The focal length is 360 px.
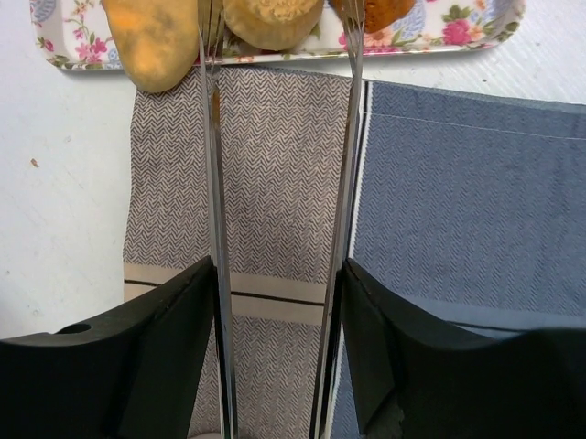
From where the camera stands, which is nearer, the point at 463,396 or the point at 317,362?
the point at 463,396

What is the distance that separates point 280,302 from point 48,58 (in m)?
0.219

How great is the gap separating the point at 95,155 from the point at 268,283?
0.479ft

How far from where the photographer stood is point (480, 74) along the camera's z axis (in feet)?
0.730

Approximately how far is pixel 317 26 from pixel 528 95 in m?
0.139

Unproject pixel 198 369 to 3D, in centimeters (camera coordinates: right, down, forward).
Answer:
(-3.2, 4.9, 12.0)

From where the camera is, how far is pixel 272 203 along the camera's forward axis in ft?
0.769

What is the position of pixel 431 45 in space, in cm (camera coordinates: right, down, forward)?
(8.6, -11.1, 22.0)

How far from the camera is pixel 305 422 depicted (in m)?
0.244

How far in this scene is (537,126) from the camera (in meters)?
0.221

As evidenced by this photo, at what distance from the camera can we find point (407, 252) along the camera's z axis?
0.232 m

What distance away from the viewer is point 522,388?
1.46 inches

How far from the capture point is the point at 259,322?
24.0 cm

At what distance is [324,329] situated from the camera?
23.7cm

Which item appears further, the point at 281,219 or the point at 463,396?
the point at 281,219

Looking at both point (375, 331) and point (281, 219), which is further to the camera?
point (281, 219)

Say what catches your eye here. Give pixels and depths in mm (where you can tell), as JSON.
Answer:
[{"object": "darker bun", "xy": [380, 10]}, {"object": "long roll", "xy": [151, 41], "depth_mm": 188}, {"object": "round bun", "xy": [274, 17], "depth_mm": 187}]

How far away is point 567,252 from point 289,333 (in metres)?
0.186
